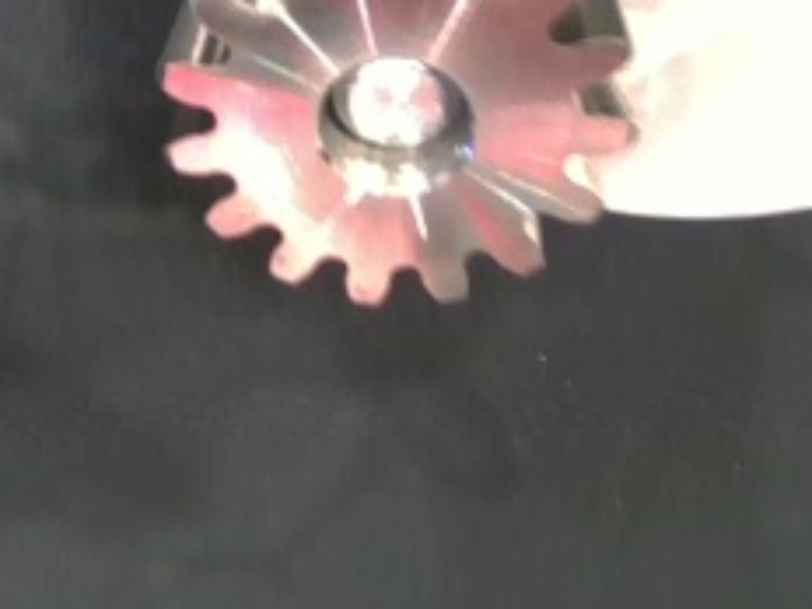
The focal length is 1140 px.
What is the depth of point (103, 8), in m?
0.159
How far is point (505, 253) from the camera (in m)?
0.126
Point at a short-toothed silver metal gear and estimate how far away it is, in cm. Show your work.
Position in the image: (390, 78)
Endpoints: (210, 114), (613, 22)
Size in pixels = √((613 - 210)² + (114 - 22)²) = 413 px
Physical size ≈ 4.1 cm
Depth = focal length × physical size / size in pixels = 1140 × 4.1 / 413 = 11.3 cm
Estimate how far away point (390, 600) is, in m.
0.230
